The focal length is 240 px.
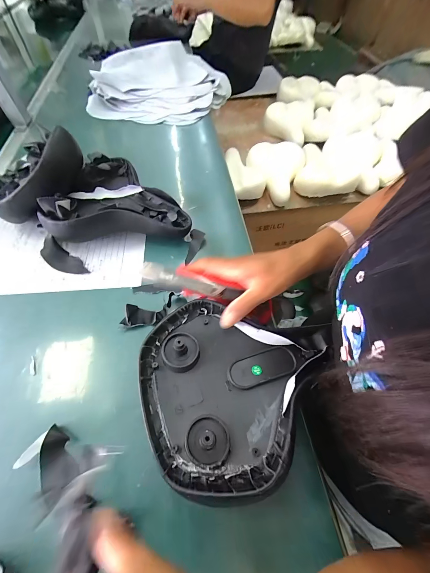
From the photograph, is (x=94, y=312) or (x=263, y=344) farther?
(x=94, y=312)

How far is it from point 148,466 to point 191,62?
1.041 m

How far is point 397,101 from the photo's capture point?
1.124 m

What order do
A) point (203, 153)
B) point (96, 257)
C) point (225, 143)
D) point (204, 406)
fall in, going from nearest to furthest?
point (204, 406) < point (96, 257) < point (203, 153) < point (225, 143)

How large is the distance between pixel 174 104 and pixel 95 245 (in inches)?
21.13

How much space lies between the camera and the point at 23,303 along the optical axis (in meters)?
0.347

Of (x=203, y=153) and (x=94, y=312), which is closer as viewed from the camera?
(x=94, y=312)

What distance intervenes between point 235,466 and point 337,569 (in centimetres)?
8.8

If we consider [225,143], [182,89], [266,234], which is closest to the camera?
[182,89]

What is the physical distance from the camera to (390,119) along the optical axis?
41.10 inches

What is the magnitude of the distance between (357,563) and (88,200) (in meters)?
0.523

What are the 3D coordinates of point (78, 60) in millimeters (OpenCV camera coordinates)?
(-569, -933, 989)

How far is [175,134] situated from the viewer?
2.214 feet

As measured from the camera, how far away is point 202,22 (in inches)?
53.87

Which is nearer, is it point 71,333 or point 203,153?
point 71,333

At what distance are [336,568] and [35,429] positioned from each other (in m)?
0.306

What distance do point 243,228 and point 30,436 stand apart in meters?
0.450

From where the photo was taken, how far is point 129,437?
0.864 ft

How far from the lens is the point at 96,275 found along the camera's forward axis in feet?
1.240

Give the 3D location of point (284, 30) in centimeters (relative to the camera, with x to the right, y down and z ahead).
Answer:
(52.4, -194.7, 189.7)

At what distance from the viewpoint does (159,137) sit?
68.8 cm

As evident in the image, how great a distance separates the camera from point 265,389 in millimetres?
244

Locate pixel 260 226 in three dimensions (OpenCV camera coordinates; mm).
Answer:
(205, -273, 1121)
